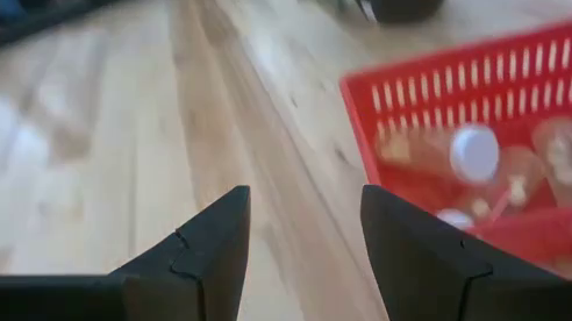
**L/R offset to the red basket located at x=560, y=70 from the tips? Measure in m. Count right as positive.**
0.157

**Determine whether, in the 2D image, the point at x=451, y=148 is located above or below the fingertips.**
Above

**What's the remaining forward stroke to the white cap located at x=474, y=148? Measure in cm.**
7.2

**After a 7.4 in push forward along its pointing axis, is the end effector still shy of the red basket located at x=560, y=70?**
No

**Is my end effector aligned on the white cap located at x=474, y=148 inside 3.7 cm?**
No

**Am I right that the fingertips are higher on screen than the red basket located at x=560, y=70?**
No

